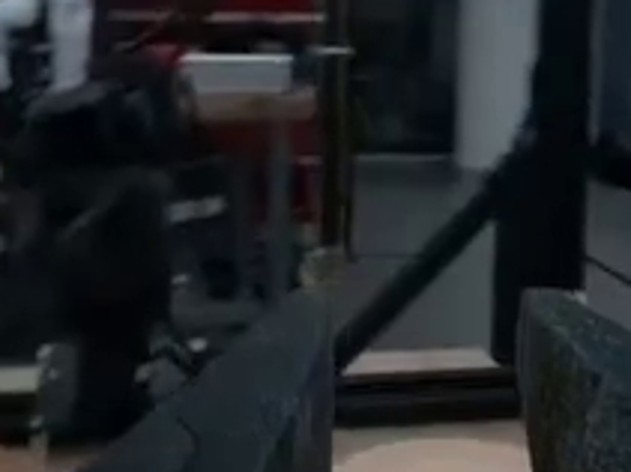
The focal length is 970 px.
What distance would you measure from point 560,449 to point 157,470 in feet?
0.139

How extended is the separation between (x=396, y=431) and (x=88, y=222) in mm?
339

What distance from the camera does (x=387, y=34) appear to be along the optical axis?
4.898 metres

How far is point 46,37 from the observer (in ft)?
9.364

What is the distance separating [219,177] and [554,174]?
12.00 inches

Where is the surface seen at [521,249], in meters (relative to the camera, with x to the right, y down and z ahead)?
(0.173, 0.010, 0.807)

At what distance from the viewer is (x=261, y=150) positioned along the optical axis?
124.41 inches

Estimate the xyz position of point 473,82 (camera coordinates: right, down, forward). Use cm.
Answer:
(82.7, -80.2, 496.2)

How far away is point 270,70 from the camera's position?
9.060 feet

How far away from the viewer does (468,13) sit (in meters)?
4.912

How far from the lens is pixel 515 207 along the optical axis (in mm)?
805

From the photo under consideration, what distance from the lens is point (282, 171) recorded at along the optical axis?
125.59 inches

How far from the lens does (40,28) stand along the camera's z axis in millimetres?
2857

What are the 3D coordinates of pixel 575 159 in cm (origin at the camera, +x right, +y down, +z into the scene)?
(21.2, -6.2, 77.7)

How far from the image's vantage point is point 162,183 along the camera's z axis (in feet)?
1.908

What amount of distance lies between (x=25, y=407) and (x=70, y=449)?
0.223 feet
